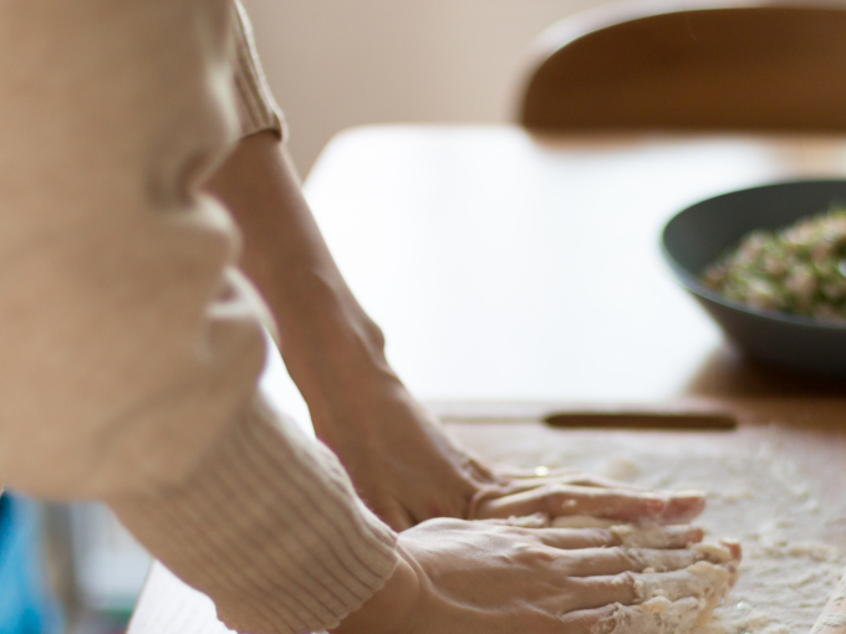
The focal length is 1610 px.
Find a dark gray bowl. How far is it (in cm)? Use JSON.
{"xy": [844, 336], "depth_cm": 85.5}
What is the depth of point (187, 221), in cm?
53.2
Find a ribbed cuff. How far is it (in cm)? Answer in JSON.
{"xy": [269, 530], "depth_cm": 59.9}
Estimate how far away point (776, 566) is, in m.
0.759
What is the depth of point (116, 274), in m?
0.523
